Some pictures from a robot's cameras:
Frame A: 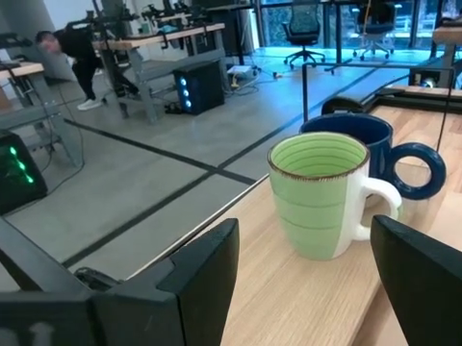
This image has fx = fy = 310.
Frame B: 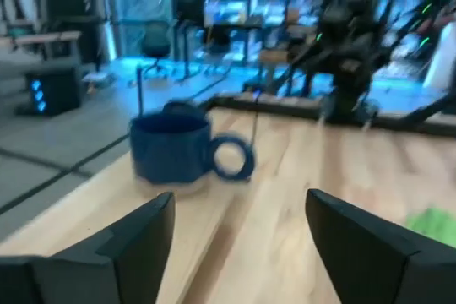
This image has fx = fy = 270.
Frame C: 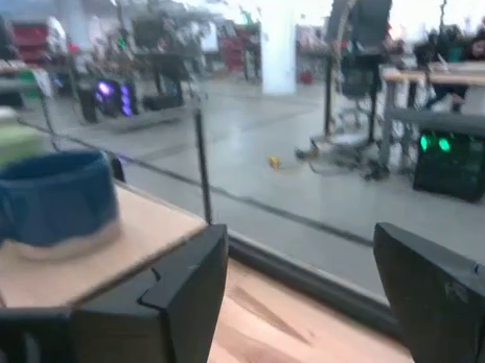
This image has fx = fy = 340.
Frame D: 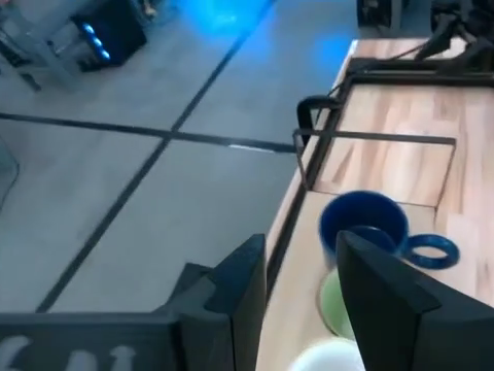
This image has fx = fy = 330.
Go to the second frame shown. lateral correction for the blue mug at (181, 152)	left
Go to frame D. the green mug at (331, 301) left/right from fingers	right 5.4 cm
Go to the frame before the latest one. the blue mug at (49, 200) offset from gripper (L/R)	left 21.2 cm
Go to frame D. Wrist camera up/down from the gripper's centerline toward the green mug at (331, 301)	down
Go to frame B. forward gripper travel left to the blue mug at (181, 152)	20.7 cm
